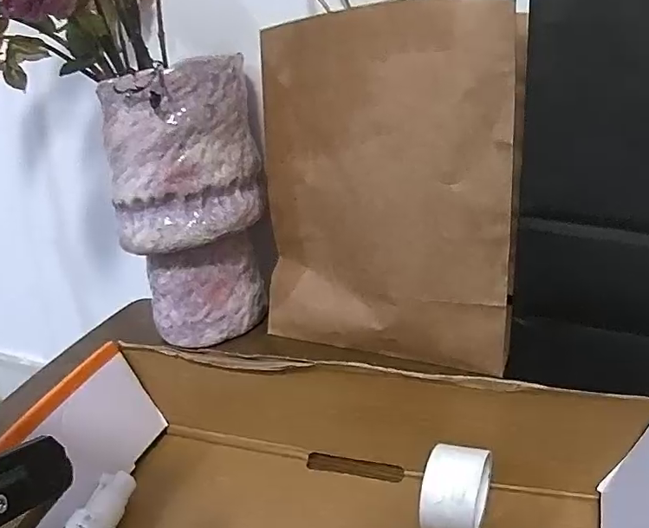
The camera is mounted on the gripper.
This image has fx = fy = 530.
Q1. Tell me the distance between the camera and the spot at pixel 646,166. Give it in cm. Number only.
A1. 24.7

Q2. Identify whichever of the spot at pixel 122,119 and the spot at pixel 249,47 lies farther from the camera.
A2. spot at pixel 249,47

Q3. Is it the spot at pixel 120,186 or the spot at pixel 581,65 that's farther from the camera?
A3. spot at pixel 120,186

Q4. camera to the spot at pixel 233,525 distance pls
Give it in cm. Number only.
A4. 25.7

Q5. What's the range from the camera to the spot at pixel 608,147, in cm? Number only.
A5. 25.5

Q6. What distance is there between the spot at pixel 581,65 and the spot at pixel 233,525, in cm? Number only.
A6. 30.8

